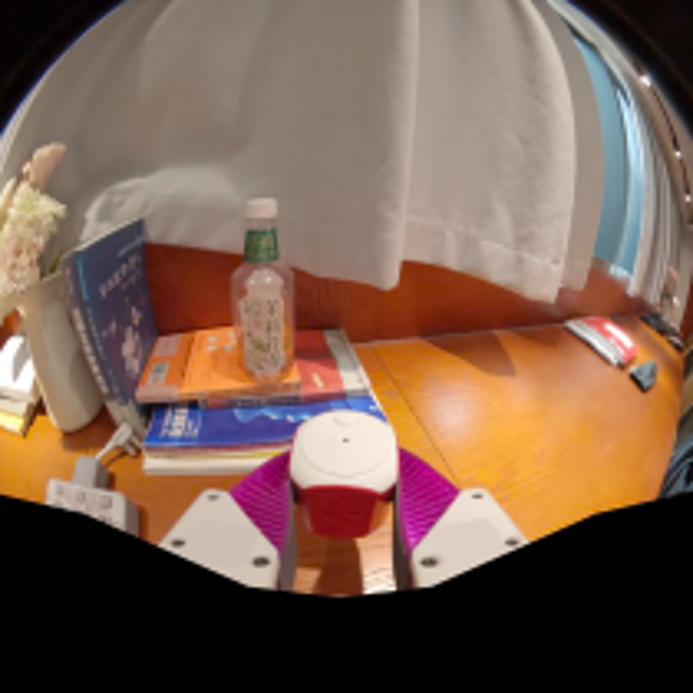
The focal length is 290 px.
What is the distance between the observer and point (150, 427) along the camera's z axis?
27.2 cm

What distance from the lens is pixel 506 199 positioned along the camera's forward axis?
336 millimetres

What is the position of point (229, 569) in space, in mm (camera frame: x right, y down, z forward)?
(-31, 62, 55)

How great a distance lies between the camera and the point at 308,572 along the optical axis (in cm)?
19.4

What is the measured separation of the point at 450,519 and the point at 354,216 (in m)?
0.279

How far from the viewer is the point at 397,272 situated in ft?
1.005

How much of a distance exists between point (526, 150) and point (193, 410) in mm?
579

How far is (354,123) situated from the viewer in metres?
0.229

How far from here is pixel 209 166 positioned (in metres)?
0.310

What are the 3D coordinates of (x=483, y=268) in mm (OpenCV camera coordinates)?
(213, -118, 400)

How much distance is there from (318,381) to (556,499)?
1.171 feet

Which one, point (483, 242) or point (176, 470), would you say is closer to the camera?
point (176, 470)

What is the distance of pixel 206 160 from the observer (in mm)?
303

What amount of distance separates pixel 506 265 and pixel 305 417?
35.4 cm

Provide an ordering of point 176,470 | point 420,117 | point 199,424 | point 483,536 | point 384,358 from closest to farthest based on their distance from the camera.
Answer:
point 483,536 < point 176,470 < point 199,424 < point 420,117 < point 384,358

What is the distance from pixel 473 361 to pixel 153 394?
0.512m

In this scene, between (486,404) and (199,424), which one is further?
(486,404)

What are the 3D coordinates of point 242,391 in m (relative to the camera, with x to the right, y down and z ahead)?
(-0.121, 0.053, 0.321)

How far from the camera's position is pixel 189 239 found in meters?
0.329

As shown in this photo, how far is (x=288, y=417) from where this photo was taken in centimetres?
32.6

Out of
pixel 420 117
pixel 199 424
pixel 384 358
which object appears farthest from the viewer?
pixel 384 358

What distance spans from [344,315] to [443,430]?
24.7cm
